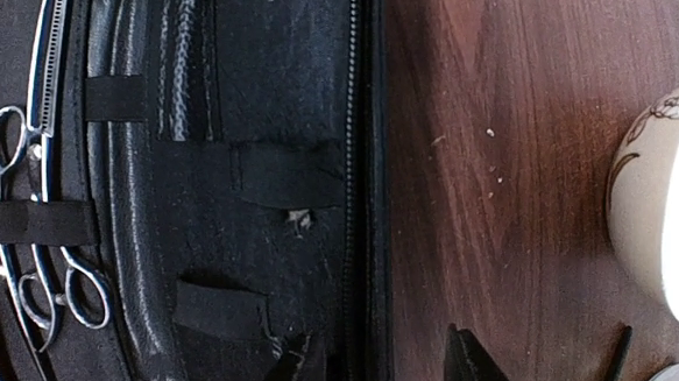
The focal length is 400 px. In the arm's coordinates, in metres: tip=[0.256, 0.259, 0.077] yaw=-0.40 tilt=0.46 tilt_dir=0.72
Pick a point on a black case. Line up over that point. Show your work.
Black case: pixel (221, 125)
Going straight down, the gripper lands at: (371, 319)
Offset right in the image ≈ -0.044 m
Offset up in the image ≈ 0.060 m
Image right, in the arm's axes = (cos(yaw), sin(yaw)) = (cos(-0.40), sin(-0.40)) = (0.921, -0.389)
Image up, in the arm's axes = (-sin(yaw), cos(yaw)) = (0.389, 0.921)
Move = offset right * image right + offset up * image up = -0.044 * (0.921, -0.389) + 0.060 * (0.389, 0.921) = (-0.017, 0.072) m
New position = tip + move = (0.256, 0.259) + (-0.017, 0.072) = (0.239, 0.331) m
Distance to move = sqrt((-0.017)^2 + 0.072^2) = 0.074 m
Lined up to begin with (within 0.02 m)? 0.074 >= 0.02, so no
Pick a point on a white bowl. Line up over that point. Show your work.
White bowl: pixel (677, 177)
Going straight down, the gripper lands at: (371, 319)
Offset right in the image ≈ 0.109 m
Offset up in the image ≈ 0.037 m
Image right, in the arm's axes = (cos(yaw), sin(yaw)) = (cos(-0.40), sin(-0.40)) = (0.921, -0.389)
Image up, in the arm's axes = (-sin(yaw), cos(yaw)) = (0.389, 0.921)
Move = offset right * image right + offset up * image up = 0.109 * (0.921, -0.389) + 0.037 * (0.389, 0.921) = (0.115, -0.008) m
New position = tip + move = (0.256, 0.259) + (0.115, -0.008) = (0.371, 0.251) m
Distance to move = sqrt(0.115^2 + (-0.008)^2) = 0.115 m
Lined up to begin with (within 0.02 m)? 0.115 >= 0.02, so no
